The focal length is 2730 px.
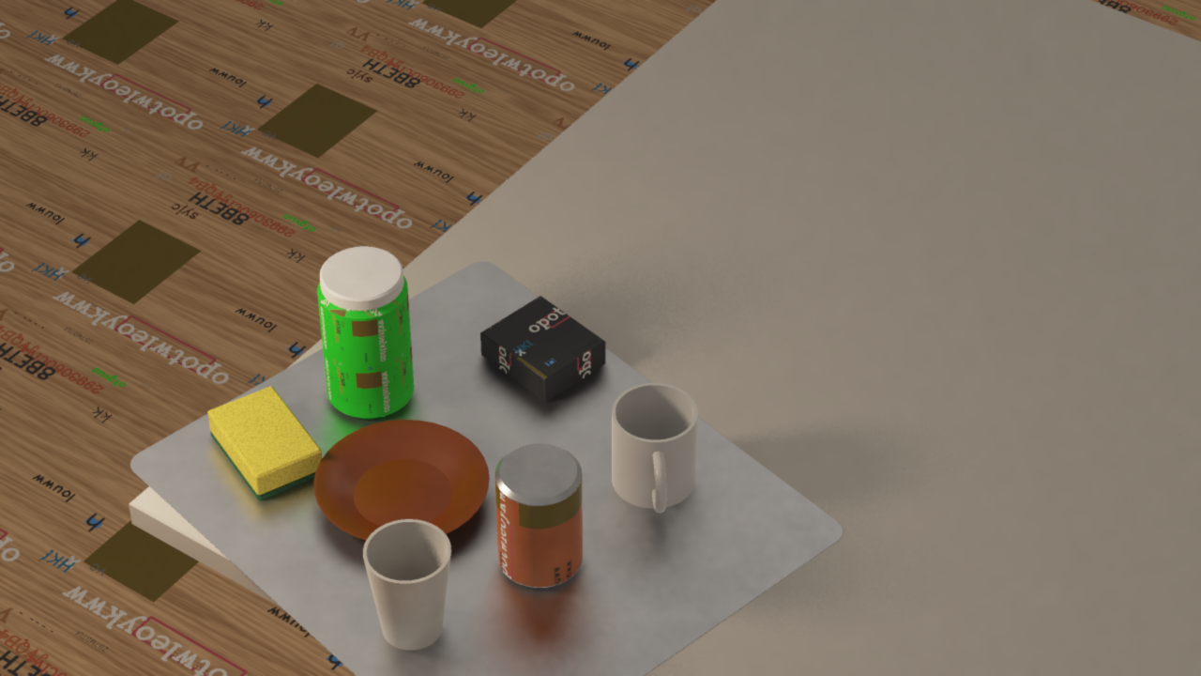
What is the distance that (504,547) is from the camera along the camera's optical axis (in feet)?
7.72

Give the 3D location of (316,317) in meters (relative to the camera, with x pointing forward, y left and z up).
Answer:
(3.764, 0.391, 0.028)

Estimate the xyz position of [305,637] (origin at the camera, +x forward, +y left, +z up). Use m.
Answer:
(3.331, 0.360, -0.364)

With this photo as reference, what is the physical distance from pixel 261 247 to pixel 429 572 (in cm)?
162.1

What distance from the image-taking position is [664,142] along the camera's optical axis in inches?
111.55

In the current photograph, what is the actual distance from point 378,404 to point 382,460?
0.06 meters

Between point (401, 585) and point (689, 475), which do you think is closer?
point (401, 585)

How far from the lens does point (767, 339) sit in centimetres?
260.8

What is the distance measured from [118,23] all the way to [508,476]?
216.3cm

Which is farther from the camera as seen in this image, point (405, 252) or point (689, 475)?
point (405, 252)

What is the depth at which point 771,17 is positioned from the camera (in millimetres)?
2997

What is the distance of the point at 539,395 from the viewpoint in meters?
2.54

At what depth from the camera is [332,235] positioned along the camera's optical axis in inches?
153.35

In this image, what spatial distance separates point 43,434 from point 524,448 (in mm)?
1420

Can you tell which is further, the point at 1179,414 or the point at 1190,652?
the point at 1179,414

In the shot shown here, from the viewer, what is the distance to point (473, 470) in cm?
245.4

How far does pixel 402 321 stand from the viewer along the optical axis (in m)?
2.47
